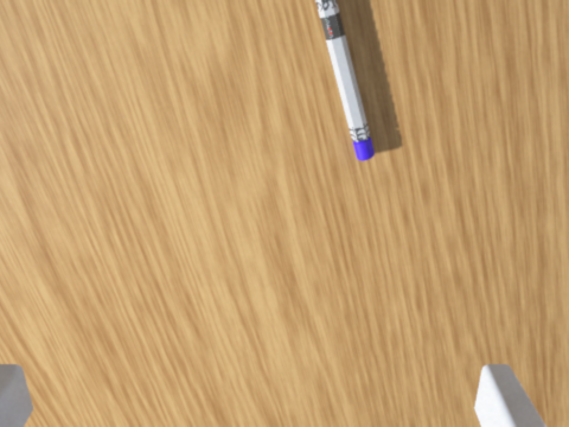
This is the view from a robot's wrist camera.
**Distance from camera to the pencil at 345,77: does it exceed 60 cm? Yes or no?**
No.

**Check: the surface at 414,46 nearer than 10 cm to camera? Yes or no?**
No.

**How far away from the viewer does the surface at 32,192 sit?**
31.2 cm.

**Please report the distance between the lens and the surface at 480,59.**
27.4 cm.

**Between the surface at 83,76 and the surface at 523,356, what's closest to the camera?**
The surface at 83,76.

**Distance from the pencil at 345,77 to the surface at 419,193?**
7.6 cm.

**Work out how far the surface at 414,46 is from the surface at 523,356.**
19.9 cm.

